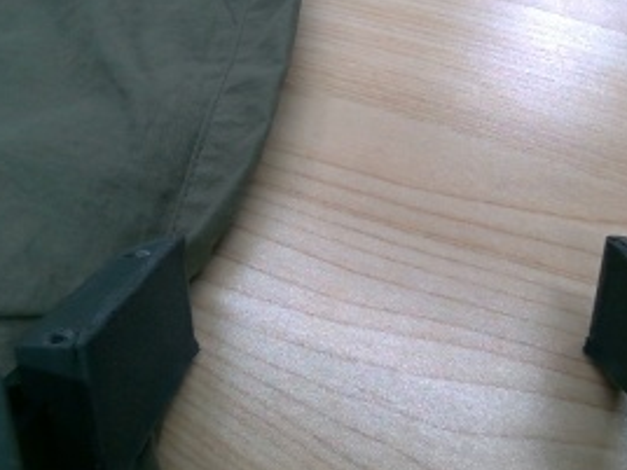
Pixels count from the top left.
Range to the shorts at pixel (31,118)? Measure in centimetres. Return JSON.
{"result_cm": 12.3}
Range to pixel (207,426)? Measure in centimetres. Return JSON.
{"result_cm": 9.8}
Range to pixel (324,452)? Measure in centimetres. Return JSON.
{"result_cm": 9.4}
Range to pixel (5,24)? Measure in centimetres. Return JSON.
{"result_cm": 14.6}
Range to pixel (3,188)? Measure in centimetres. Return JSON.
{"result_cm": 10.8}
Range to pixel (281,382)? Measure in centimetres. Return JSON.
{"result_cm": 10.1}
